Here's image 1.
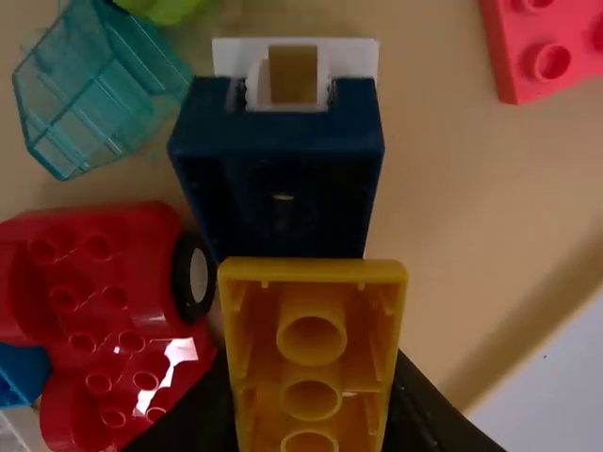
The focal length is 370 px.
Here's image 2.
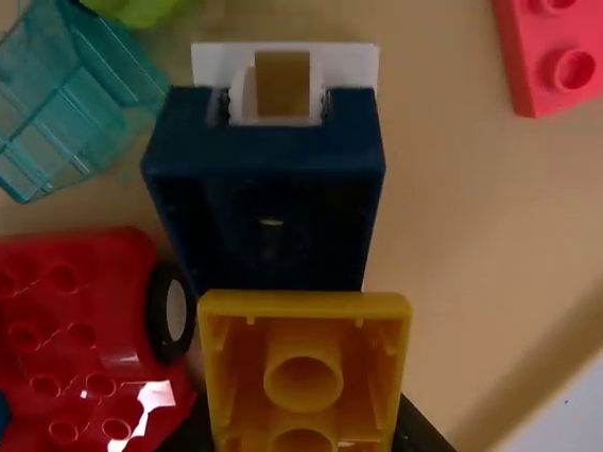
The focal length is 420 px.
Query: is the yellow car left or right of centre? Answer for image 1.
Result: Left.
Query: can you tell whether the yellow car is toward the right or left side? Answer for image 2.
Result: Left.
